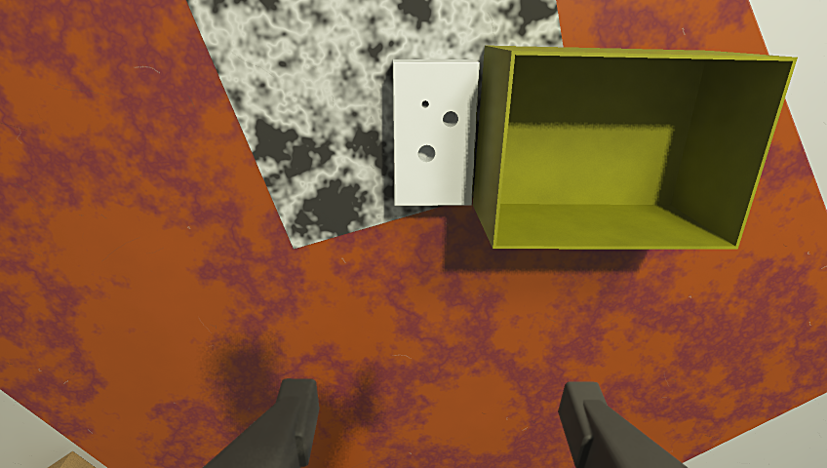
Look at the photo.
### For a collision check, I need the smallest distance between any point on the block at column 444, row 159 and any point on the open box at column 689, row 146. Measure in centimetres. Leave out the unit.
0.6

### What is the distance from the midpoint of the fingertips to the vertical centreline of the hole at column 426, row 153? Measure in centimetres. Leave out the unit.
2.0

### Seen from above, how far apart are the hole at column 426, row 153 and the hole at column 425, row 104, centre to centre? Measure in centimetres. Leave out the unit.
3.2

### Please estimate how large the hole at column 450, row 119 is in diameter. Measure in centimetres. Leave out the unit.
1.0

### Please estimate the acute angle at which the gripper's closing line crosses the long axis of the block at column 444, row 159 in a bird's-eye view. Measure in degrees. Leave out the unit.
89

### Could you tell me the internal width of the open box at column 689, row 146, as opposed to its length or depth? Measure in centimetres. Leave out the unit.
11.1

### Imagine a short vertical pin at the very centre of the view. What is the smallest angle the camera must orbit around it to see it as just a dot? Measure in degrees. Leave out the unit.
23

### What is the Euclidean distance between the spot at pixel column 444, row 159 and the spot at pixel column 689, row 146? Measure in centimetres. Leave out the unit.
18.4

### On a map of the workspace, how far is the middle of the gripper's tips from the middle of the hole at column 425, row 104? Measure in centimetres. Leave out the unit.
5.0

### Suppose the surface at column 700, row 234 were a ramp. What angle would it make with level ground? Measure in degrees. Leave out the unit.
90

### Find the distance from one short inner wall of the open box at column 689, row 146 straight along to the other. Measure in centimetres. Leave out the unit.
15.3

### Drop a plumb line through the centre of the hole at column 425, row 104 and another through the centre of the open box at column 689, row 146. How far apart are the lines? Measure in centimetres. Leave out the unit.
12.2

